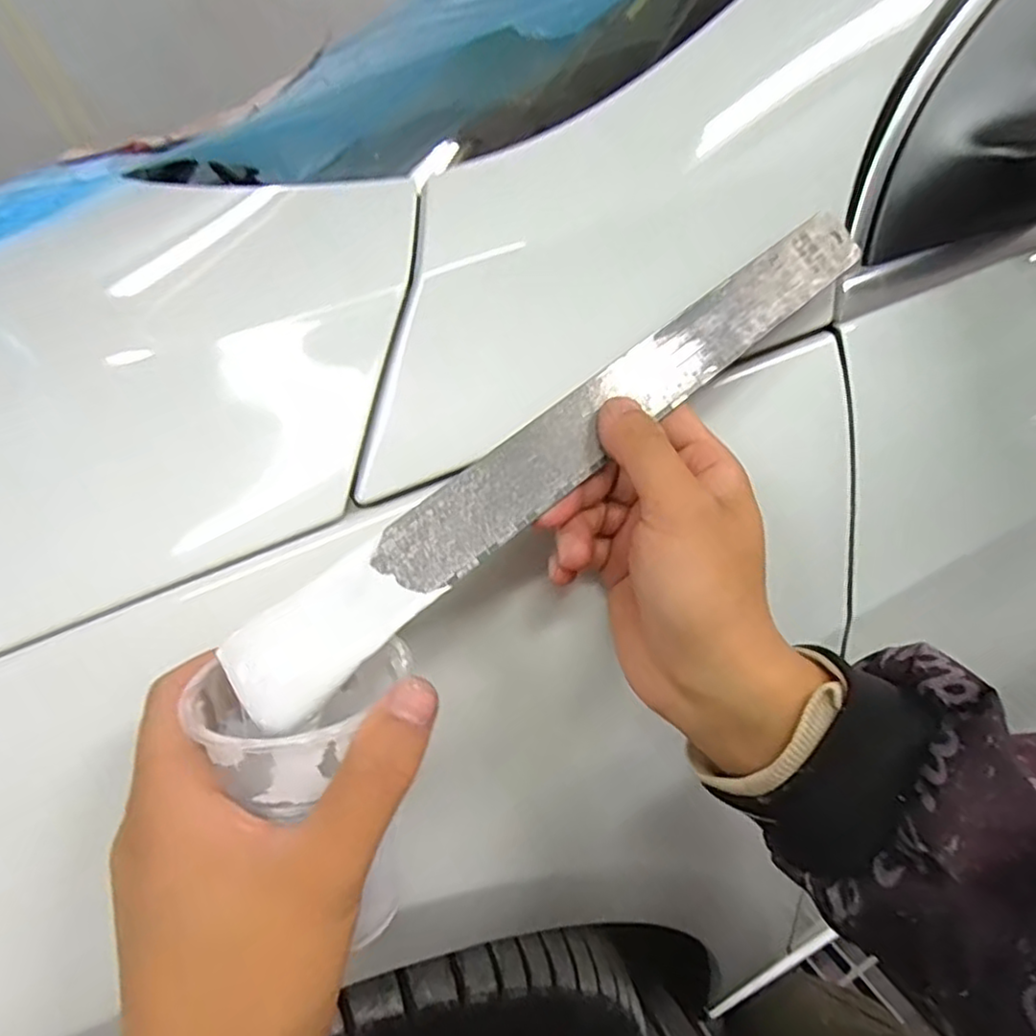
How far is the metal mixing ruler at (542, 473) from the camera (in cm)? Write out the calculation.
Edges: (238, 705), (822, 217)
Real span ~ 31.5 cm
Span in the image = sqrt((822 - 238)**2 + (705 - 217)**2) = 761 px
Focal length ~ 670 px
Depth = focal length * real span / span in the image = 670 * 31.5 / 761 = 27.7 cm
